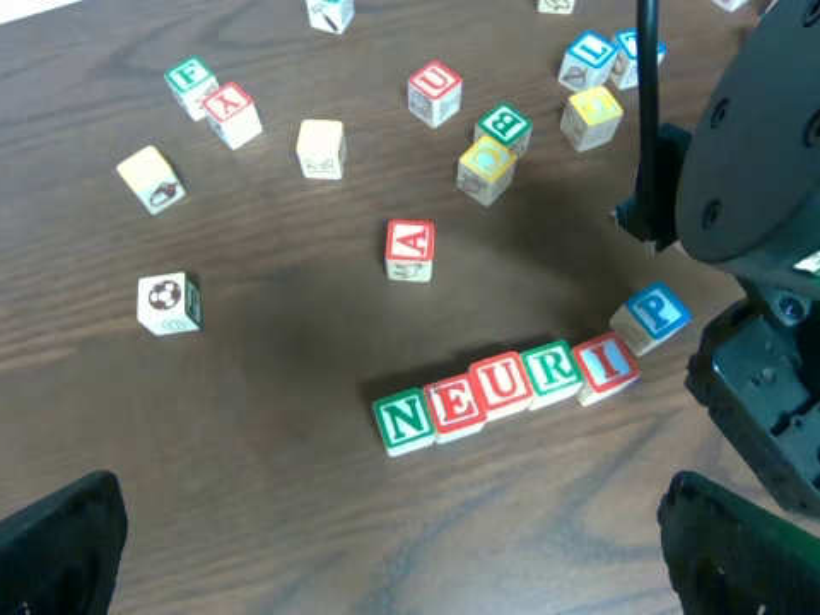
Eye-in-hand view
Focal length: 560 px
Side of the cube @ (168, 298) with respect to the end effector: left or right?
left
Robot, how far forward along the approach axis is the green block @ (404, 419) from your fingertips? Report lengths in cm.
18.4 cm
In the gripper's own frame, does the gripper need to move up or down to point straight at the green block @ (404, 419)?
down
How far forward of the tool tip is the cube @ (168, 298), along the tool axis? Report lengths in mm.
245 mm
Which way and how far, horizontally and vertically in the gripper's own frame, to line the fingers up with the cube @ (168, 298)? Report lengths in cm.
left by 13.8 cm / down by 7.5 cm
